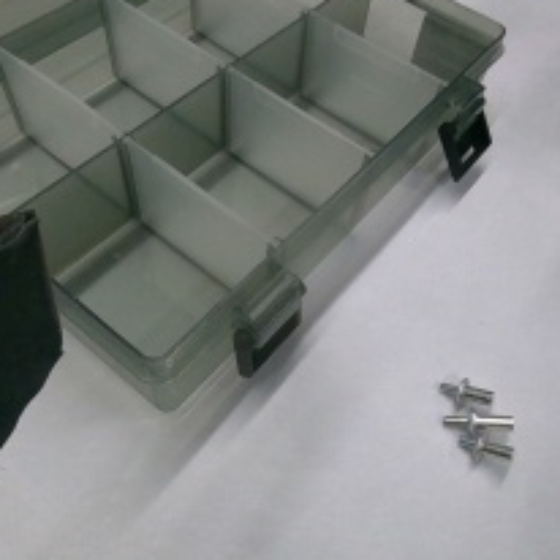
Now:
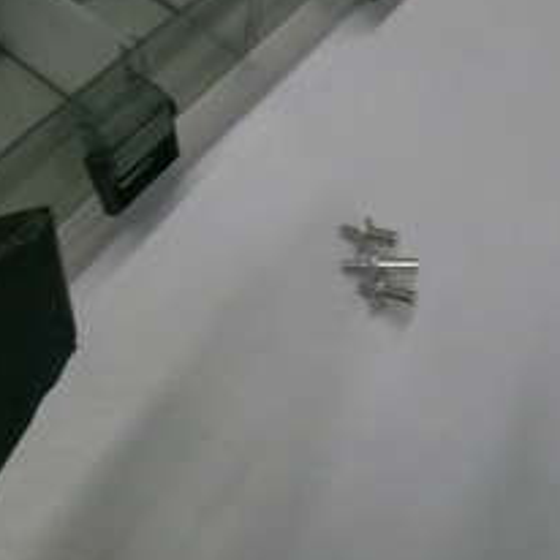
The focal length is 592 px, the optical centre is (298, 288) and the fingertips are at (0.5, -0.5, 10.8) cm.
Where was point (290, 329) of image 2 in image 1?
[400, 481]
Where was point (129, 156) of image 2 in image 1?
[268, 331]
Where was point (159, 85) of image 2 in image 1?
[294, 272]
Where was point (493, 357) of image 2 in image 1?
out of view
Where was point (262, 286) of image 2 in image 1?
[373, 440]
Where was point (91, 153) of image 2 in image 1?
[238, 330]
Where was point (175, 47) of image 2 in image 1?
[308, 239]
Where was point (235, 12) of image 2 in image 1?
[353, 203]
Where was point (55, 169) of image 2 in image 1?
[213, 348]
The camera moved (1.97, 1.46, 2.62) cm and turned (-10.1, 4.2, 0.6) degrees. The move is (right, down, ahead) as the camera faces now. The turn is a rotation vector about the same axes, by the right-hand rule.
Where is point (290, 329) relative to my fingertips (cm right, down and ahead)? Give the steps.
In image 1: (400, 481)
Lens distortion: small
With the camera's turn undone = (400, 481) rotated by (10.1, -4.2, -0.6) degrees = (354, 369)
Parallax in x = 354 − 290 = 64 px
Pixels from centre = 354 − 298 = 56 px
Depth = (focal length × move right − pixels from centre × move ahead) ÷ parallax = (592 × 1.97 − 56 × 2.62) ÷ 64 = (1166.24 − 146.72) ÷ 64 = 1019.52 ÷ 64 = 15.9 cm
Right of the camera = (x − centre x) × depth ÷ focal length = (290 − 298) × 15.9 ÷ 592 = -0.2 cm
Down from the camera = (y − centre y) × depth ÷ focal length = (329 − 288) × 15.9 ÷ 592 = 1.1 cm
Offset = (right, down, depth) − fingertips = (-0.2, 1.1, 15.9) − (0.5, -0.5, 10.8) = (-0.7, 1.6, 5.1) cm
Between the fingers? no
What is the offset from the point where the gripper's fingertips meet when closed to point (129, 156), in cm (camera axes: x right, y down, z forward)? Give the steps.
In image 1: (268, 331)
Lens distortion: small
With the camera's turn undone = (268, 331) rotated by (10.1, -4.2, -0.6) degrees = (224, 227)
Parallax in x = 224 − 129 = 95 px
Pixels from centre = 224 − 298 = -74 px
Depth = (focal length × move right − pixels from centre × move ahead) ÷ parallax = (592 × 1.97 − (-74) × 2.62) ÷ 95 = (1166.24 − (-193.88)) ÷ 95 = 1360.12 ÷ 95 = 14.3 cm
Right of the camera = (x − centre x) × depth ÷ focal length = (129 − 298) × 14.3 ÷ 592 = -4.1 cm
Down from the camera = (y − centre y) × depth ÷ focal length = (156 − 288) × 14.3 ÷ 592 = -3.2 cm
Offset = (right, down, depth) − fingertips = (-4.1, -3.2, 14.3) − (0.5, -0.5, 10.8) = (-4.6, -2.7, 3.5) cm
Between the fingers? no
